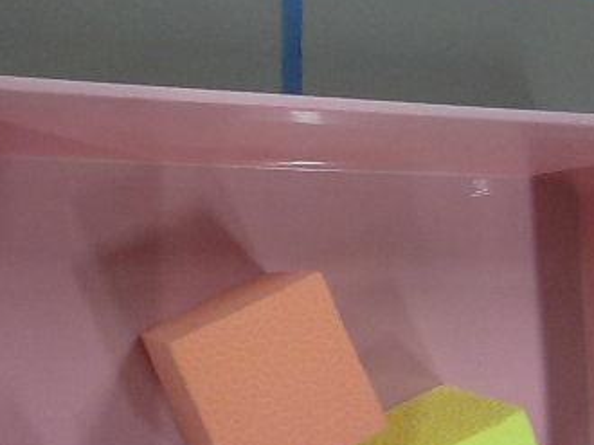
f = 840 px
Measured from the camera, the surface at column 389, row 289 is 15.1 in away.
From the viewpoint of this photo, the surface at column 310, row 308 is 11.9 in away.
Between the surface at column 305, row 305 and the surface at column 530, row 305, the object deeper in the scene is the surface at column 530, row 305.
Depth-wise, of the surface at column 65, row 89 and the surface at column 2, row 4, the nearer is the surface at column 65, row 89.
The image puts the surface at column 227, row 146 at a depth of 12.8 in.
